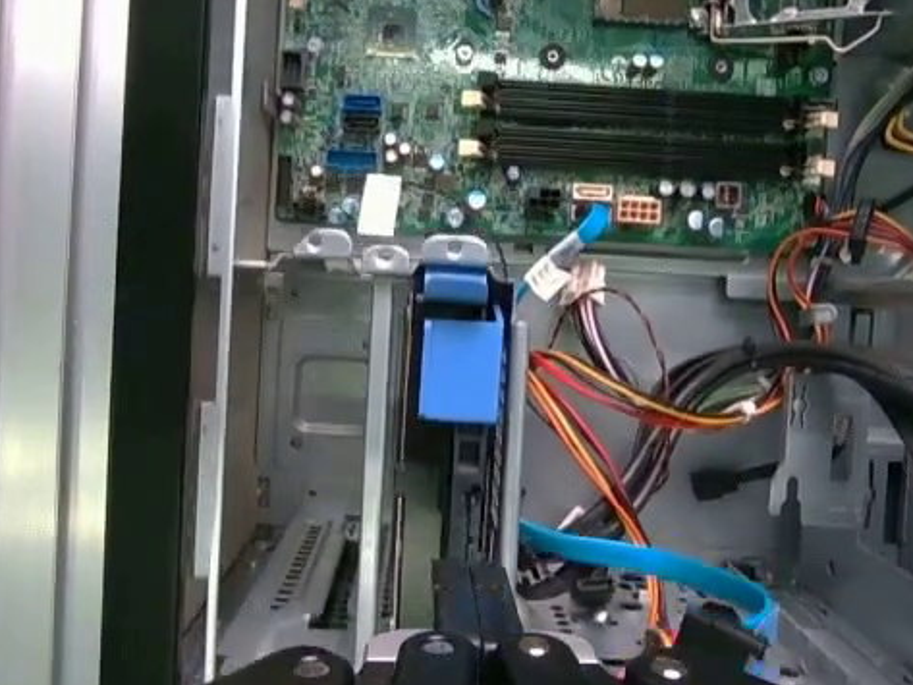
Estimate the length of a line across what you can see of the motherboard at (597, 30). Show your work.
True size ≈ 23.1 cm
Endpoints: (286, 17), (820, 41)
Size in pixels = √((820 - 286)² + (41 - 17)²) = 535 px
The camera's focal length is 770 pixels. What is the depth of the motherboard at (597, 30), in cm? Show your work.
Depth = focal length × true size / size in pixels = 770 × 23.1 / 535 = 33.2 cm
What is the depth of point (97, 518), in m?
0.363
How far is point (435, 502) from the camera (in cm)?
20.5
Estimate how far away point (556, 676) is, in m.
0.104
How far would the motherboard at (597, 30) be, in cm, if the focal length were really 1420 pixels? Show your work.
Depth = focal length × true size / size in pixels = 1420 × 23.1 / 535 = 61.3 cm
